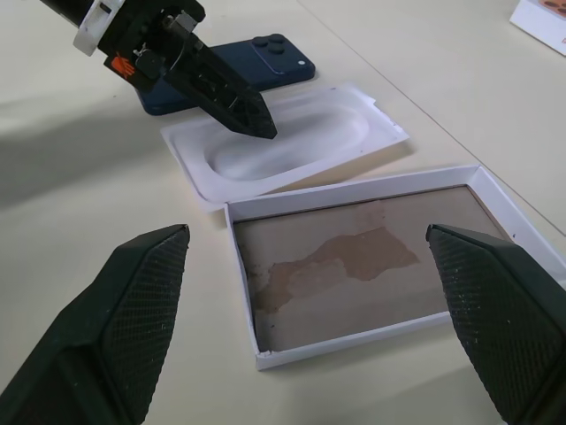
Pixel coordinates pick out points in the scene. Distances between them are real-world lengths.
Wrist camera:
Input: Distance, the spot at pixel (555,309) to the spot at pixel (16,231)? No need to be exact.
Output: That's roughly 27 cm.
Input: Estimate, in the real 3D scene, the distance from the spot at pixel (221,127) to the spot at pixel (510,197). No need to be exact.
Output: I'd say 21 cm.
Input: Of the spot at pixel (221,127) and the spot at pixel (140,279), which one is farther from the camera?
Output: The spot at pixel (221,127) is farther.
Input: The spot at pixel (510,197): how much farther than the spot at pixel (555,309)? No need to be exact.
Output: Estimated 17 cm.
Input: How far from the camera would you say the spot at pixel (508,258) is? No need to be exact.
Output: Depth: 7 cm.
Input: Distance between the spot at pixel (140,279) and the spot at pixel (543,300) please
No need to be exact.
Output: I'd say 7 cm.
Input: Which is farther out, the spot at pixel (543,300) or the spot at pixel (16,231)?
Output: The spot at pixel (16,231) is deeper.
